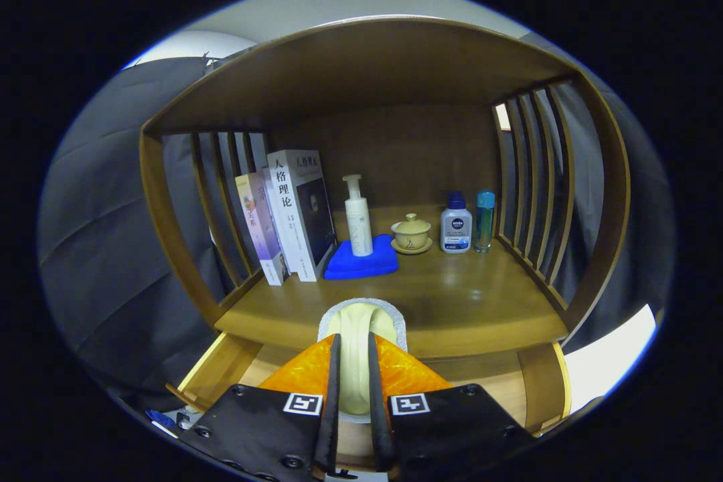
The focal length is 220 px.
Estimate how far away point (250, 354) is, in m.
0.335
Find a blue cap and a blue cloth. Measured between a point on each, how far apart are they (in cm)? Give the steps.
Blue cap: at (485, 199), depth ≈ 34.7 cm
Blue cloth: at (349, 266), depth ≈ 39.1 cm
Difference in the image plane ≈ 28.9 cm
Depth difference = 39.1 − 34.7 = 4.4 cm
Total distance = √(difference in the image plane² + depth difference²) = √(28.9² + 4.4²) = 29.2 cm
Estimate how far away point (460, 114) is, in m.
0.347
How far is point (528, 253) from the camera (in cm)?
30.9
